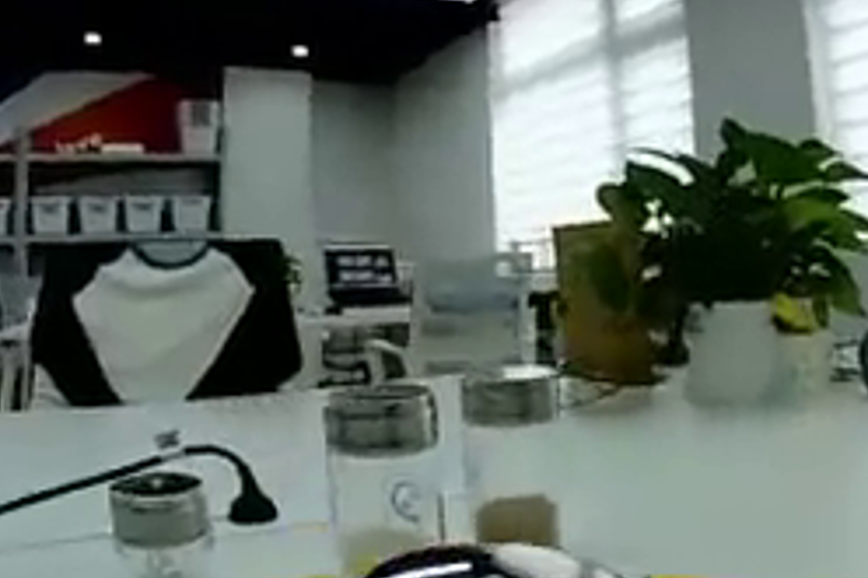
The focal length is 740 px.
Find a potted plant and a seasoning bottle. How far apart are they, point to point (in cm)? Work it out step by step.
Potted plant: at (743, 229), depth ≈ 87.2 cm
Seasoning bottle: at (386, 460), depth ≈ 32.2 cm
Gap in the image plane ≈ 37.4 cm
Depth gap = 87.2 − 32.2 = 55.0 cm
Distance = √(gap in the image plane² + depth gap²) = √(37.4² + 55.0²) = 66.5 cm
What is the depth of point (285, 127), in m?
5.156
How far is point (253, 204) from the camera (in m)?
4.952
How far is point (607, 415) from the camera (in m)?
0.874
